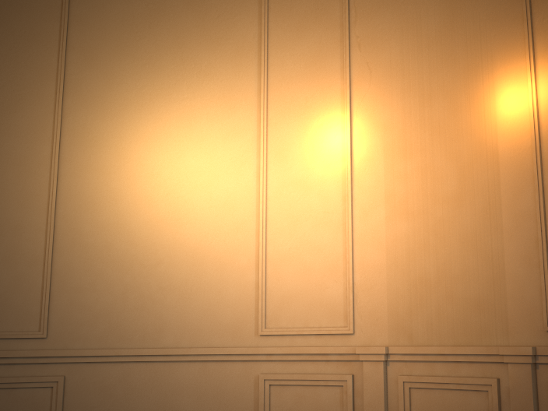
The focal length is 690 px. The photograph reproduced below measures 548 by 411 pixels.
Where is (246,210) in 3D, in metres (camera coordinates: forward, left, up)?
(5.08, 0.20, -0.04)

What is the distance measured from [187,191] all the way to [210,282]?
71 centimetres

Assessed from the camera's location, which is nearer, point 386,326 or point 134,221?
point 386,326

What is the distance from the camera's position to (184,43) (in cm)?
545

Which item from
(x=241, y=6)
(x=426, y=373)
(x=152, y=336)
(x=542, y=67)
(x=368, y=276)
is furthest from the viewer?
(x=241, y=6)

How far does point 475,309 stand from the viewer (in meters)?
4.04

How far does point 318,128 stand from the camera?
196 inches

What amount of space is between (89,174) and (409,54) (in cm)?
251

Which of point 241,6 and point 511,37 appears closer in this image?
point 511,37

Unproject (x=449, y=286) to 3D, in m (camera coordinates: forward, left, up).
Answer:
(4.20, -1.09, -0.50)

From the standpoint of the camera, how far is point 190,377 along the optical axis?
16.3 feet

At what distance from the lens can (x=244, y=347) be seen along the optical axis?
16.1 ft

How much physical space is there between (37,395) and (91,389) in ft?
1.17

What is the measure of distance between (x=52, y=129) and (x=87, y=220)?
2.44 ft

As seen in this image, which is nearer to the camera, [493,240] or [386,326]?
[493,240]

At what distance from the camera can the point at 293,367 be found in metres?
4.74

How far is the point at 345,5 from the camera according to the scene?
197 inches

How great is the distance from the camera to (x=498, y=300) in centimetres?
393

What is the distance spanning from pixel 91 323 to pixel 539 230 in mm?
3173

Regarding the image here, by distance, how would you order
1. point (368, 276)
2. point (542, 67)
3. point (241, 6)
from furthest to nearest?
point (241, 6) > point (368, 276) > point (542, 67)

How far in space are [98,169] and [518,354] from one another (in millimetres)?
3285

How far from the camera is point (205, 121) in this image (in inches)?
209

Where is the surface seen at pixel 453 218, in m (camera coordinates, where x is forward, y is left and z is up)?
(4.24, -1.12, -0.08)
